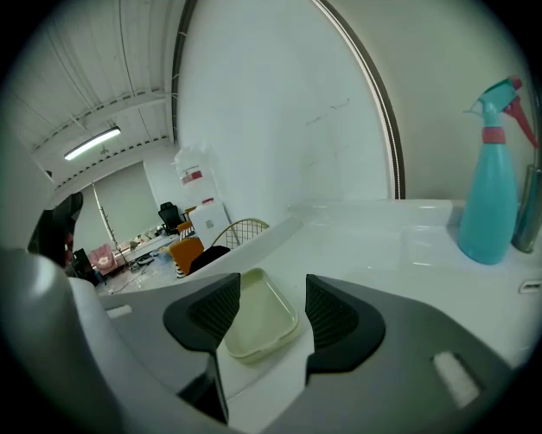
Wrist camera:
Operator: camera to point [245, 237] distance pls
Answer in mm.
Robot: I'd estimate 723 mm.
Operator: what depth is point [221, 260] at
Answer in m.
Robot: I'd estimate 0.250 m.
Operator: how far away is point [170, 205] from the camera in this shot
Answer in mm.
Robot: It's roughly 3022 mm from the lens.
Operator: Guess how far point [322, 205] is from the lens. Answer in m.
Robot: Roughly 0.306 m.
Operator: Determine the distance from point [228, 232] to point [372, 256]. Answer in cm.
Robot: Close to 75.7 cm.
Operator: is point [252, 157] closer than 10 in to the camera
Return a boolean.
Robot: False
